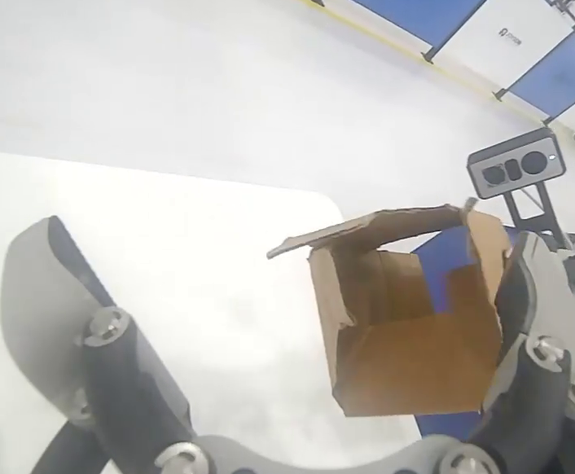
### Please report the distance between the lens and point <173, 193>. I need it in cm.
62.5 centimetres

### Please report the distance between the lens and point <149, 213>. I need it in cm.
58.6 centimetres

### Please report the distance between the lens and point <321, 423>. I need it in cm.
55.3 centimetres

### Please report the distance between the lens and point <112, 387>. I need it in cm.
7.8 centimetres

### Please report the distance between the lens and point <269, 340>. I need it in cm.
58.0 centimetres

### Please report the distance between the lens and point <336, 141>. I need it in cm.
224.5 centimetres

